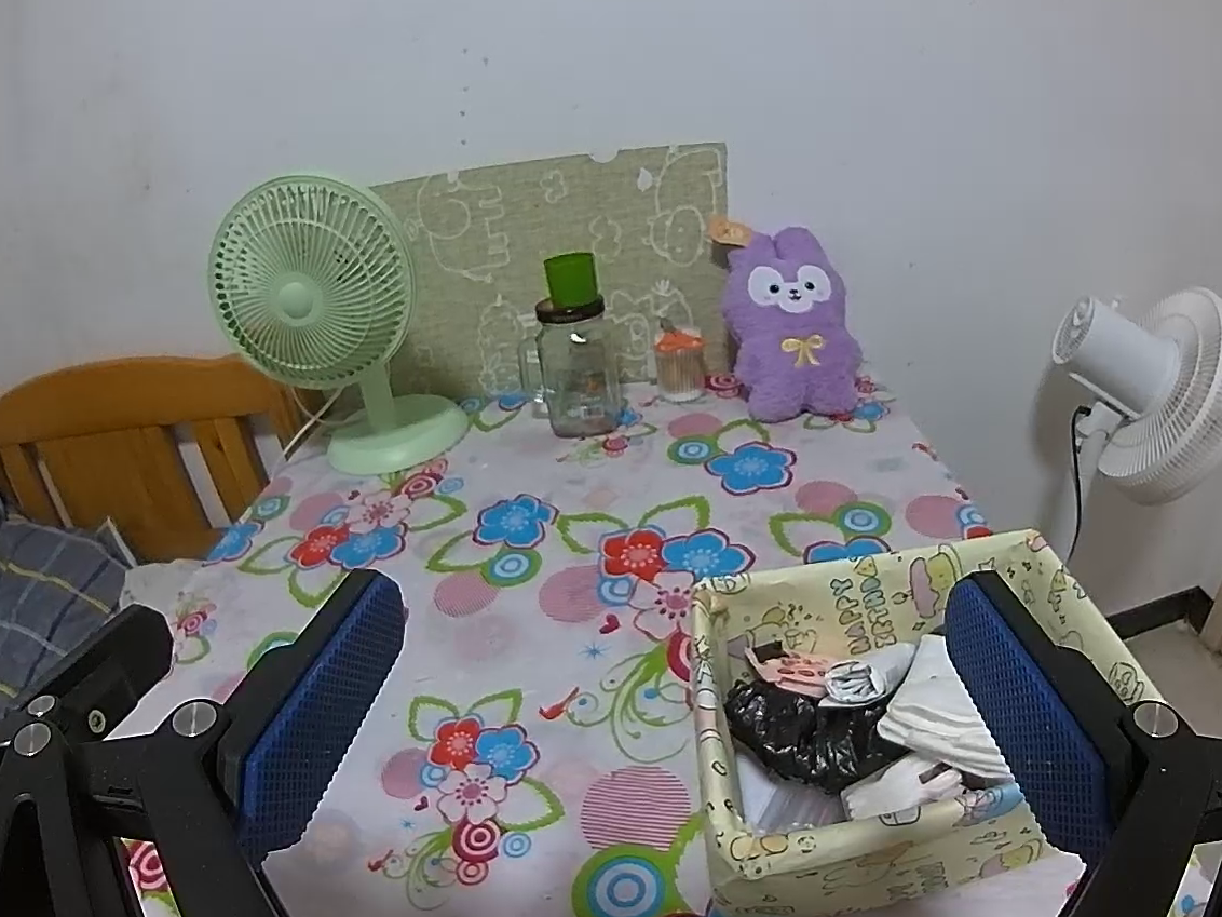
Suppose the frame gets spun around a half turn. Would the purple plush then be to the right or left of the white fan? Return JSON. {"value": "right"}
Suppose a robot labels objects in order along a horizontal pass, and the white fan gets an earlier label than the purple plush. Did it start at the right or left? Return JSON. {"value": "right"}
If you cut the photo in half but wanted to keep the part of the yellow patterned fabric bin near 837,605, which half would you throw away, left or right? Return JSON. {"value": "left"}
